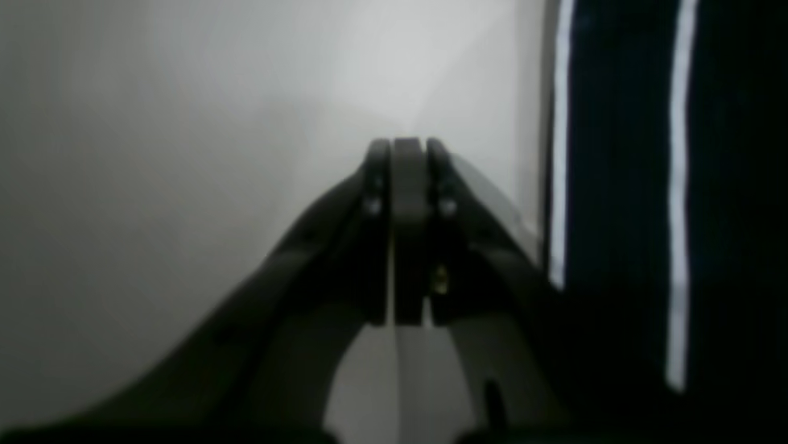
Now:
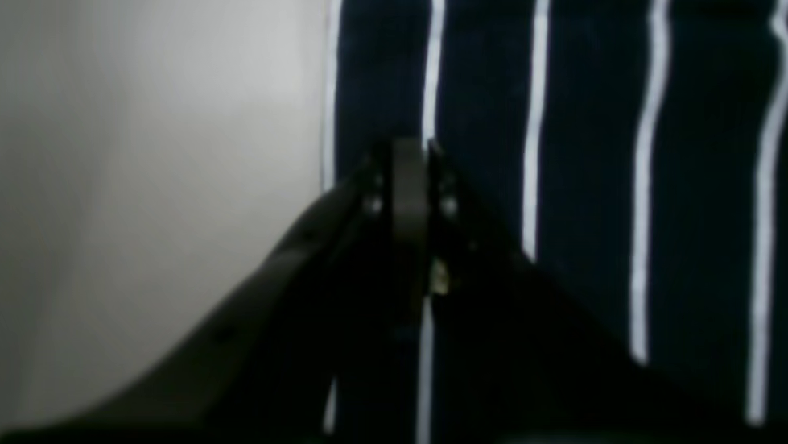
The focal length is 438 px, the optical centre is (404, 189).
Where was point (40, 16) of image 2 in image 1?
[226, 3]
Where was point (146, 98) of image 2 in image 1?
[341, 91]
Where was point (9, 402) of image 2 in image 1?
hidden
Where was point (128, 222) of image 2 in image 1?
hidden
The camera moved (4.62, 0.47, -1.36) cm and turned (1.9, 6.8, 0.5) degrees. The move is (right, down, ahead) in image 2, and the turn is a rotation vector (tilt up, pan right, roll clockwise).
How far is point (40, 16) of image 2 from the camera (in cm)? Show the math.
In image 1: (226, 3)
Lens distortion: small
Corrected for the turn = (226, 3) rotated by (-1.9, -6.8, -0.5) degrees = (163, 12)
Shift in x = 163 - 40 = 123 px
Pixels from centre = 163 - 404 = -241 px
Depth = (focal length * move right - pixels from centre * move ahead) / shift = (438 * 4.62 - (-241) * (-1.36)) / 123 = (2023.56 - 327.76) / 123 = 1695.8 / 123 = 13.8 cm
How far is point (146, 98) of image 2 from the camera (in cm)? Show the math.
In image 1: (341, 91)
Lens distortion: small
Corrected for the turn = (341, 91) rotated by (-1.9, -6.8, -0.5) degrees = (287, 105)
Shift in x = 287 - 146 = 141 px
Pixels from centre = 287 - 404 = -117 px
Depth = (focal length * move right - pixels from centre * move ahead) / shift = (438 * 4.62 - (-117) * (-1.36)) / 141 = (2023.56 - 159.12) / 141 = 1864.44 / 141 = 13.2 cm
